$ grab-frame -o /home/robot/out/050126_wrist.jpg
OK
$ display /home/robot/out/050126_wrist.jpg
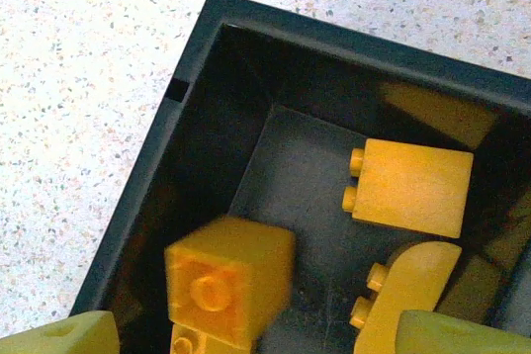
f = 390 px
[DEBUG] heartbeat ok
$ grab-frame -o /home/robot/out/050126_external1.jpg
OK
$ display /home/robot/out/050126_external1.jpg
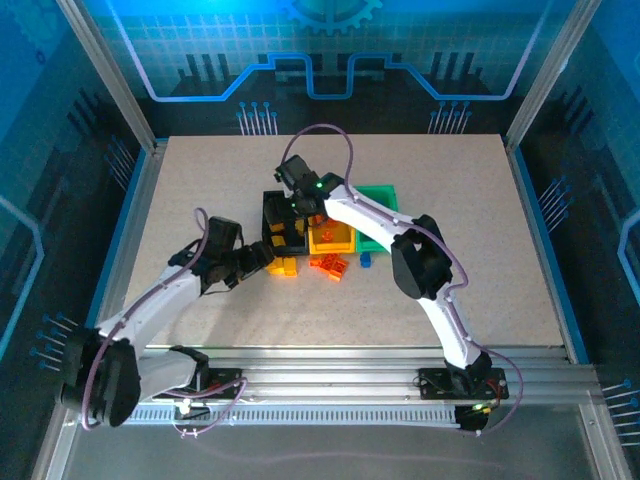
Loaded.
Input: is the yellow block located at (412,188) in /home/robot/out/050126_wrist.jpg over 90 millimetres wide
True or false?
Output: false
